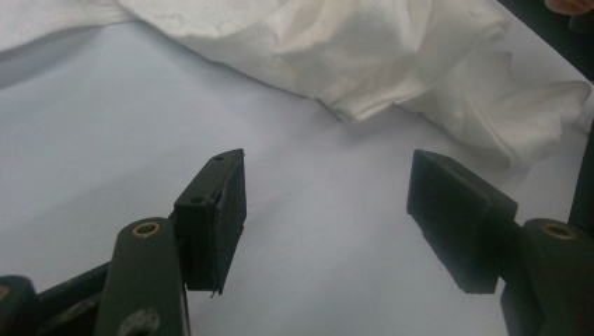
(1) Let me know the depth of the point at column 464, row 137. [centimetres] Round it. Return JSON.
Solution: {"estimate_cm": 22}
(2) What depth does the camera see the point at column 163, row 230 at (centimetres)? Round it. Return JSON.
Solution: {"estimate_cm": 7}
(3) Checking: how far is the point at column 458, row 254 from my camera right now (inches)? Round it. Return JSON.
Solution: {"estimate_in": 3}
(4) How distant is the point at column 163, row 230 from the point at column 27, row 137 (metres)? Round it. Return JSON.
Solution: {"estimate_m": 0.10}
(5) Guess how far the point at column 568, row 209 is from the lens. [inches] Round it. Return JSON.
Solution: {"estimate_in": 10}
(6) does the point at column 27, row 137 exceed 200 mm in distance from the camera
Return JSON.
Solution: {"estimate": false}
